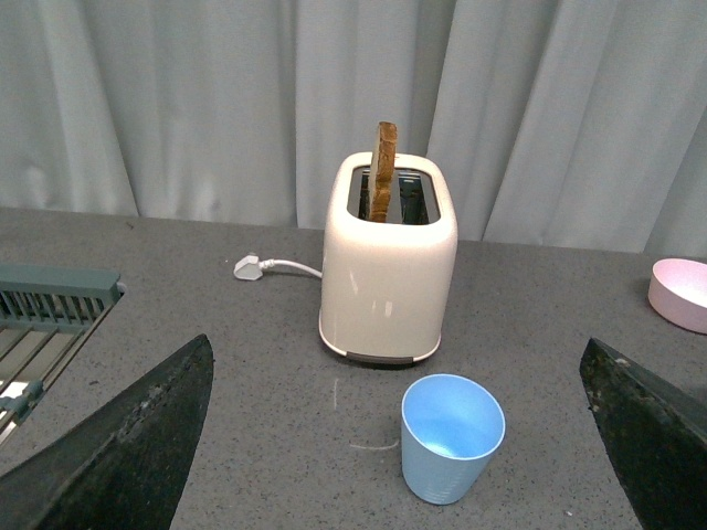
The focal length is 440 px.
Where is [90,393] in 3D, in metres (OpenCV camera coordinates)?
(-0.258, 0.120, 0.429)

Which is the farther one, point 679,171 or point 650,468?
point 679,171

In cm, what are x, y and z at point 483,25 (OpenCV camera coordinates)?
(16.4, -31.0, 55.1)

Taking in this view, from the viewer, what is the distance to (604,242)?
0.706m

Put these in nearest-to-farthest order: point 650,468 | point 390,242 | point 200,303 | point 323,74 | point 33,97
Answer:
1. point 650,468
2. point 390,242
3. point 200,303
4. point 323,74
5. point 33,97

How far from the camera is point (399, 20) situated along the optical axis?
1.838 feet

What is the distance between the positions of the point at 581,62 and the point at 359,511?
57.9 centimetres

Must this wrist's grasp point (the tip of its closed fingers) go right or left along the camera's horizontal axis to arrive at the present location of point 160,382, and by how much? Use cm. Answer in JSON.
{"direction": "left", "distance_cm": 4.5}

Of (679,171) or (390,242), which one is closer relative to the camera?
(390,242)

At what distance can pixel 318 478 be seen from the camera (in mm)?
368

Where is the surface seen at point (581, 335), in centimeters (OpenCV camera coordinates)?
(28.1, 7.8, 53.9)

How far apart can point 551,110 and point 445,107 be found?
0.142m

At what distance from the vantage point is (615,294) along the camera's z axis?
618 mm

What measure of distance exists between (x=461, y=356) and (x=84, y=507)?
47.0 cm

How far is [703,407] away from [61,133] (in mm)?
821

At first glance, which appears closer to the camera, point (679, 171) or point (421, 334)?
point (421, 334)

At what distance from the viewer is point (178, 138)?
0.673m

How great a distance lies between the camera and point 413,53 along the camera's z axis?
1.917 feet

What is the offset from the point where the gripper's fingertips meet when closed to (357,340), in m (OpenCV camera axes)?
(-0.006, 0.052, 0.349)

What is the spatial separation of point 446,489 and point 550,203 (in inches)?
19.08

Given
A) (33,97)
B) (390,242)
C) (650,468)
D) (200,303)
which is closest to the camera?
(650,468)

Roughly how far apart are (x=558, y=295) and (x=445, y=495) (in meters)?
0.370

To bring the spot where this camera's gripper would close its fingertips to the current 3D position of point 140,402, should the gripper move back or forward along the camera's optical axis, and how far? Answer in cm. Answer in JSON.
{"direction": "back", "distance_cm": 2.7}

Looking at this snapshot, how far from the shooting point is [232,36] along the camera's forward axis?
58.4cm

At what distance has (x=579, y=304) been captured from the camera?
23.38 inches

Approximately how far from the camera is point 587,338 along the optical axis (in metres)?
0.535

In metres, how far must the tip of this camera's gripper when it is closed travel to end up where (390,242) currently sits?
0.298
